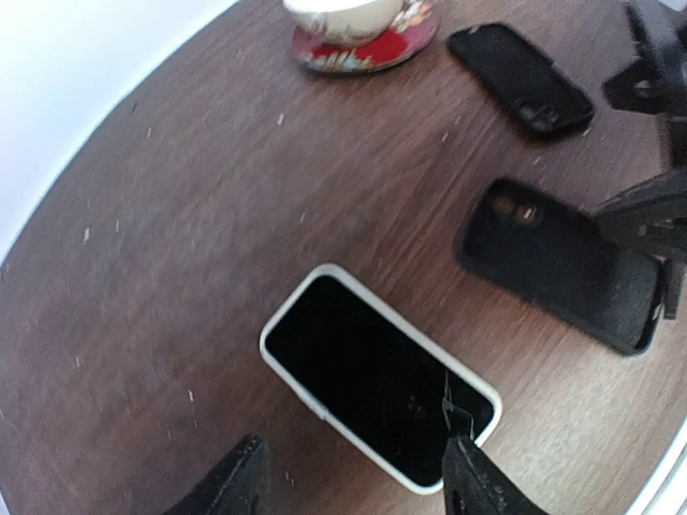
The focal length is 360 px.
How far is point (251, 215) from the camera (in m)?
0.283
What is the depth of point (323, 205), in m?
0.272
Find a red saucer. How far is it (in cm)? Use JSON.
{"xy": [413, 27], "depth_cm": 31.5}
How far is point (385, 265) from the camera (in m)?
0.245
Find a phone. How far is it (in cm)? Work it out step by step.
Pixel: (366, 370)
Endpoints: (337, 429), (417, 331)
Apparent size = √((417 − 337)² + (429 − 331)²) = 127 px
True size ≈ 7.8 cm
Distance from the camera = focal length × true size / apparent size = 360 × 7.8 / 127 = 22.1 cm
